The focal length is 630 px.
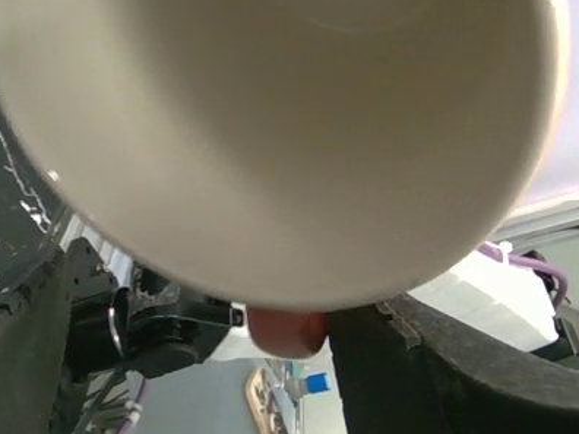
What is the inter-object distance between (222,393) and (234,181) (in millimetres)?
699

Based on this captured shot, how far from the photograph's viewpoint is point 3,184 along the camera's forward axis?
481 millimetres

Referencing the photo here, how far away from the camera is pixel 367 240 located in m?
0.10

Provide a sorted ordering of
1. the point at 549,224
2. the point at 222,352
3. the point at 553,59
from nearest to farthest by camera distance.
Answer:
the point at 553,59 → the point at 222,352 → the point at 549,224

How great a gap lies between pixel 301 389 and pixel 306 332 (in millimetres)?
918

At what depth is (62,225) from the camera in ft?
1.78

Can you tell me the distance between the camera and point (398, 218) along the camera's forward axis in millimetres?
96

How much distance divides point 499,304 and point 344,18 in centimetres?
37.5

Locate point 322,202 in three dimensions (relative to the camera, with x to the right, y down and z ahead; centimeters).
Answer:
(0.5, -0.2, 10.3)

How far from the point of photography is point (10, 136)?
50.7cm

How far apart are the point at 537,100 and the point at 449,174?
1.7cm

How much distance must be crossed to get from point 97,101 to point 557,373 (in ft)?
0.25

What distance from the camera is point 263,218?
0.10 meters

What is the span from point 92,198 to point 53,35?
1.03 inches

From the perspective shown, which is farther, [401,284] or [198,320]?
[198,320]

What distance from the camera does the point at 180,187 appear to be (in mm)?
105

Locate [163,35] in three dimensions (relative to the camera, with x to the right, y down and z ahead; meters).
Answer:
(-0.022, -0.031, 0.107)

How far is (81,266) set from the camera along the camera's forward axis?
54.1cm

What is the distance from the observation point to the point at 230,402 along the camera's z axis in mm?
785

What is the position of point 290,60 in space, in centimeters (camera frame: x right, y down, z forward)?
(0.0, -2.8, 11.2)

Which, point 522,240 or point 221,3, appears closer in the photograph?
point 221,3

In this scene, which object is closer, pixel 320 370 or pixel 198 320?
pixel 198 320

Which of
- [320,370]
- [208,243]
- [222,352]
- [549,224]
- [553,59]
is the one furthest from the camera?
[320,370]
